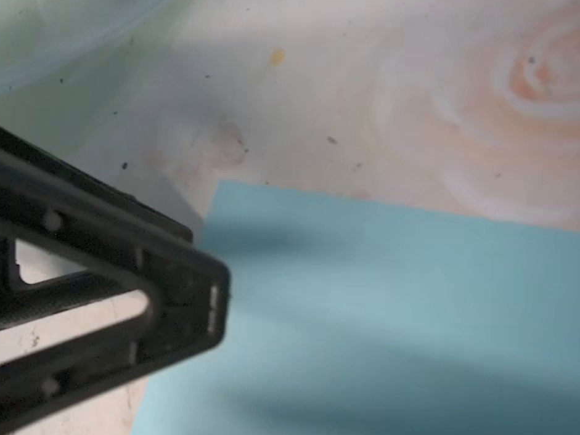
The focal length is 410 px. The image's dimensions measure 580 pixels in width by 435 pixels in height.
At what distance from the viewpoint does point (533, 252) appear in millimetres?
110

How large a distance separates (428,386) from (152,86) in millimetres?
153

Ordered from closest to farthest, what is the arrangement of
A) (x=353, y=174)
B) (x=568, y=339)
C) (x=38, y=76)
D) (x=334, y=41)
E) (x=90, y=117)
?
1. (x=568, y=339)
2. (x=353, y=174)
3. (x=334, y=41)
4. (x=90, y=117)
5. (x=38, y=76)

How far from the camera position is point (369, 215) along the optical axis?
12.6cm

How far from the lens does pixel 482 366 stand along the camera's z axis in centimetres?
10.3

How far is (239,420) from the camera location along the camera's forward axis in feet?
0.381

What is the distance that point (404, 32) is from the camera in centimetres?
14.6

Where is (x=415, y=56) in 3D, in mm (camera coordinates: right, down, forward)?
(36, -44, 141)

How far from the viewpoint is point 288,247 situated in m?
0.131

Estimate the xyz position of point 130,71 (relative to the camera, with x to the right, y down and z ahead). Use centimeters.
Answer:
(-7.5, -6.3, 19.4)

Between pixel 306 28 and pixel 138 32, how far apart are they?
0.295ft

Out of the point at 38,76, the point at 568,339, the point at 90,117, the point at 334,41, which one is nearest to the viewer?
the point at 568,339

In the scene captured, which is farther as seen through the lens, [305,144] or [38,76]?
[38,76]

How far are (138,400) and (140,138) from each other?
3.98 inches

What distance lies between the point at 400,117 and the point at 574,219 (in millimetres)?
50

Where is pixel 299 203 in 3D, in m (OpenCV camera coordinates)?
(0.002, -0.003, 0.136)

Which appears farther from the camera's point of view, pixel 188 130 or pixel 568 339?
pixel 188 130

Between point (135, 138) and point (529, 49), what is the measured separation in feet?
0.447

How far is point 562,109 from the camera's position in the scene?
0.395ft

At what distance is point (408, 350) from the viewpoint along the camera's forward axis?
10.9 cm

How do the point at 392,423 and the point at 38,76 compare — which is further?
the point at 38,76

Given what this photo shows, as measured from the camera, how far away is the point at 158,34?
0.640ft

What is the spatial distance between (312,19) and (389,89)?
4.3 centimetres
